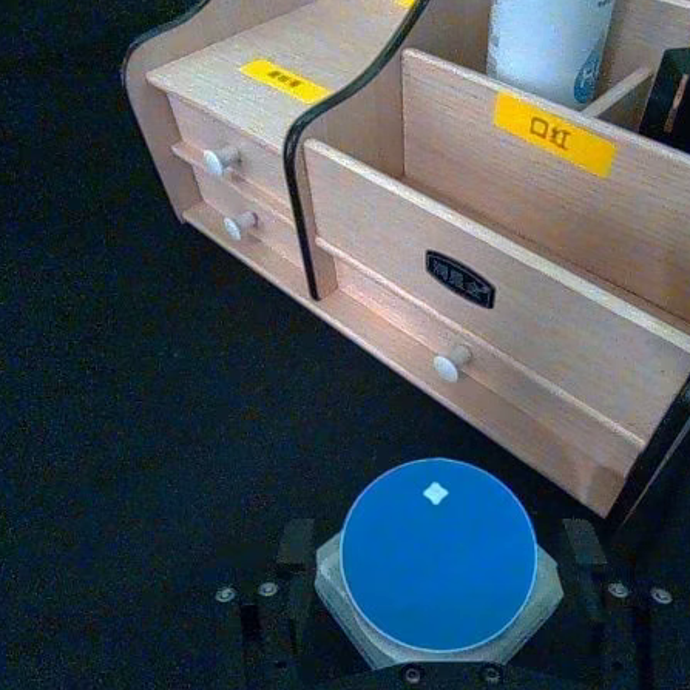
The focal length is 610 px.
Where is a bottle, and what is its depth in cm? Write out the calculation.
Pixel: (548, 28)
Edge pixels: (489, 35), (603, 42)
Apparent size = √((603 - 489)² + (42 - 35)²) = 114 px
True size ≈ 4.2 cm
Distance = focal length × true size / apparent size = 610 × 4.2 / 114 = 22.5 cm
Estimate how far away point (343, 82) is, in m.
0.271
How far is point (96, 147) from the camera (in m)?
0.390
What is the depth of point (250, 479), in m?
0.238
